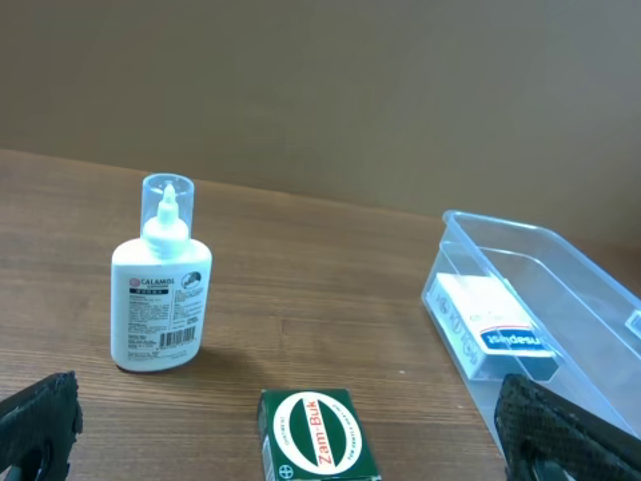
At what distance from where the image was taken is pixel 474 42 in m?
0.567

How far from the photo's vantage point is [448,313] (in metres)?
0.421

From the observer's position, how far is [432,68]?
0.575m

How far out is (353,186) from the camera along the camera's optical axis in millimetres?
646

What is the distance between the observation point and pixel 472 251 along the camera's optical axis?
0.387 meters

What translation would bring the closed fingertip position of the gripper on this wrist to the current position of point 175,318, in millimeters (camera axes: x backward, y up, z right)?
(-187, -18, -89)

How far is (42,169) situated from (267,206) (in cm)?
28.8

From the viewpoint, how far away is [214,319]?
36.6 centimetres

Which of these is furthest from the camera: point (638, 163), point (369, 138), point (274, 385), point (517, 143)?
point (638, 163)

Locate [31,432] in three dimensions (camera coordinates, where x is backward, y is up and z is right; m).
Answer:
(-0.075, -0.035, -0.053)

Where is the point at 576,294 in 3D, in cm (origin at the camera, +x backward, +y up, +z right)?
(-42.8, -5.2, 24.3)

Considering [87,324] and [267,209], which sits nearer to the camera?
[87,324]

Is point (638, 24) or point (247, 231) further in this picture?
point (638, 24)

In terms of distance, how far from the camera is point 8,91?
19.88 inches

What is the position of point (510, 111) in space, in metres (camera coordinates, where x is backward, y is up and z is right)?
(-0.623, 0.180, 0.265)

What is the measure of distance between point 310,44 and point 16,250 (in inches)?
15.71

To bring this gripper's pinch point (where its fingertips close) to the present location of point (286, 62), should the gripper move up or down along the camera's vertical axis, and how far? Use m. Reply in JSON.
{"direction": "up", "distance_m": 0.258}

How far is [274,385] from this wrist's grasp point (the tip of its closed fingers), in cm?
24.1

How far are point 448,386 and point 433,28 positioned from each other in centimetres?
42.8

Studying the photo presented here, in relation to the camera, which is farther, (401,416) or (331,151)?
(331,151)

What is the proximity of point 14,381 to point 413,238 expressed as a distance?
0.484m

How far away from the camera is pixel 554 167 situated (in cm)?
68.1

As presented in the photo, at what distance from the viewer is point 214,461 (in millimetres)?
259

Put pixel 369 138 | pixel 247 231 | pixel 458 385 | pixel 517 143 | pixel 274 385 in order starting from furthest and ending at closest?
pixel 517 143, pixel 369 138, pixel 247 231, pixel 458 385, pixel 274 385

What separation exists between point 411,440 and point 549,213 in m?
0.546

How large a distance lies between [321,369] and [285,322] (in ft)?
0.190

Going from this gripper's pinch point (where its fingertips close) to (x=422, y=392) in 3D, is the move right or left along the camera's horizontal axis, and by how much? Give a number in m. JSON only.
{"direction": "right", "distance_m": 0.090}
